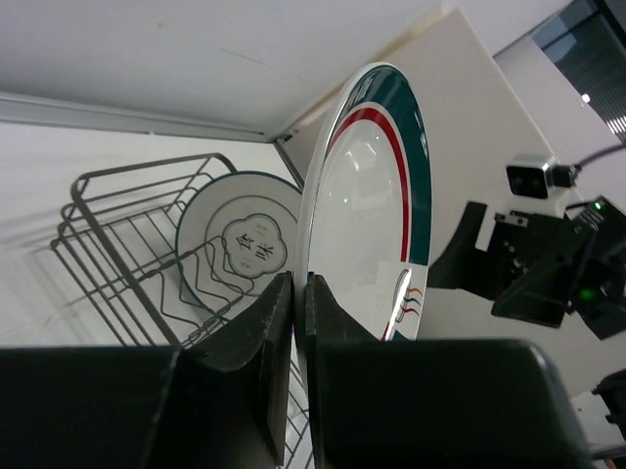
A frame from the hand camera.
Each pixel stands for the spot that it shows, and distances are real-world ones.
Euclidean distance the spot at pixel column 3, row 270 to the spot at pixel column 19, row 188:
10 cm.
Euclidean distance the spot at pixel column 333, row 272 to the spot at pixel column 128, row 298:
32 cm.
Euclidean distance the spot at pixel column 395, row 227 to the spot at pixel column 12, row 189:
38 cm.
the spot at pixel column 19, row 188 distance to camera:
39 cm.
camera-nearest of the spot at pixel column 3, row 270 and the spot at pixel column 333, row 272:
The spot at pixel column 333, row 272.
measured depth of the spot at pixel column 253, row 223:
49 cm.
